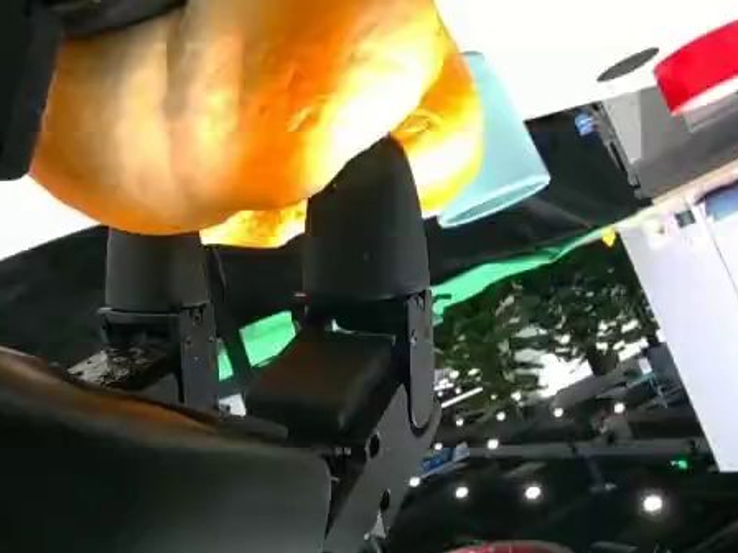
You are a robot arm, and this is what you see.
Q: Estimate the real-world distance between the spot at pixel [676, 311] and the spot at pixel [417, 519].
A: 3.95 m
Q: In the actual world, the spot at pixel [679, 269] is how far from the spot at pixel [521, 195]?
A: 2.23 m
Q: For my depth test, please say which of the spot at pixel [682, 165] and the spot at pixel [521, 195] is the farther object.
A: the spot at pixel [682, 165]
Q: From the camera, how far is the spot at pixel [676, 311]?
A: 2.53 m
